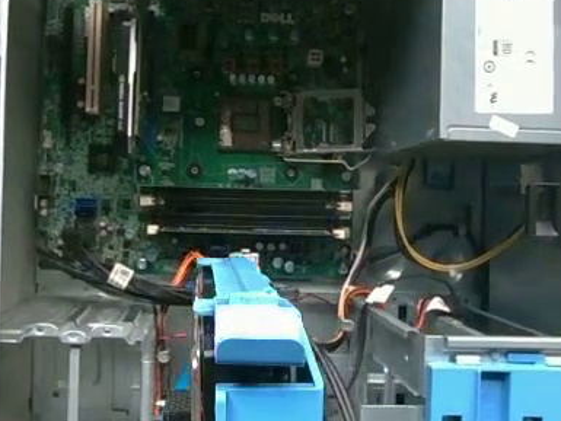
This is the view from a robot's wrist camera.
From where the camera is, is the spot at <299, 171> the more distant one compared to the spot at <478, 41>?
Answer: yes
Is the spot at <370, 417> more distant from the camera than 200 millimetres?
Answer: yes
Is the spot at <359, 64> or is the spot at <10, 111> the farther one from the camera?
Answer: the spot at <359, 64>
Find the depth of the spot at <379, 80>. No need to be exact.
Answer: around 428 millimetres
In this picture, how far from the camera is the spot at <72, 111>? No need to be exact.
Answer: around 428 millimetres
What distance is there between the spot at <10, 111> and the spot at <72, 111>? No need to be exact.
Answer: around 72 millimetres
